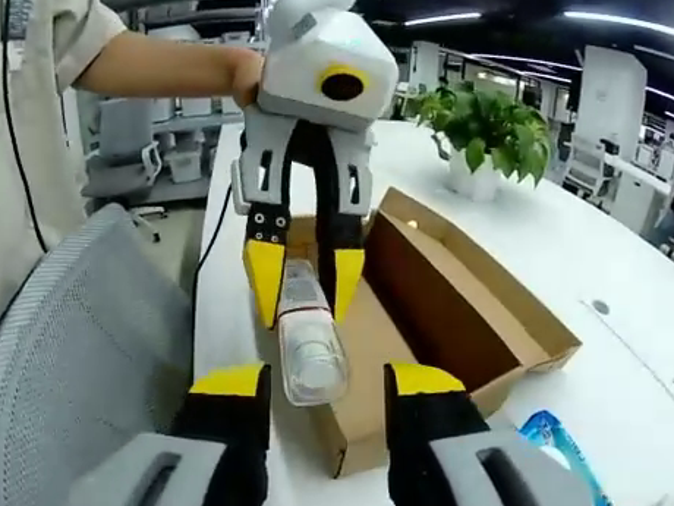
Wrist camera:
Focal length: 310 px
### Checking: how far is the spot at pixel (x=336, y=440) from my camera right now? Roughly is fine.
18 centimetres

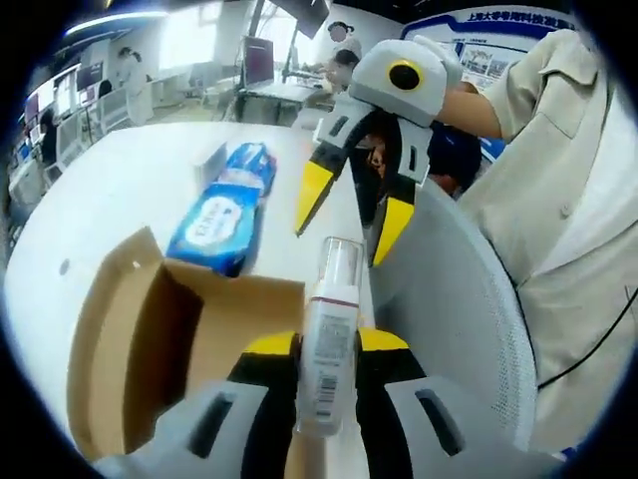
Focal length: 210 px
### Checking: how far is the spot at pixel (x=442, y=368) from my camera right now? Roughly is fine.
20 centimetres

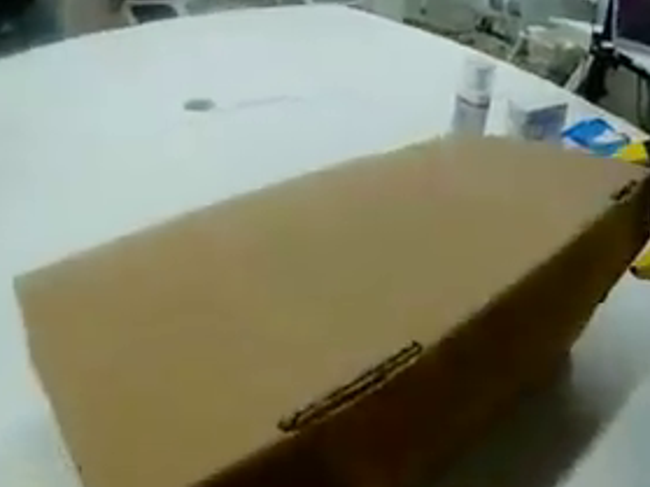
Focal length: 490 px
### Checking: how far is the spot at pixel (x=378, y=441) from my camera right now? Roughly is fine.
11 centimetres

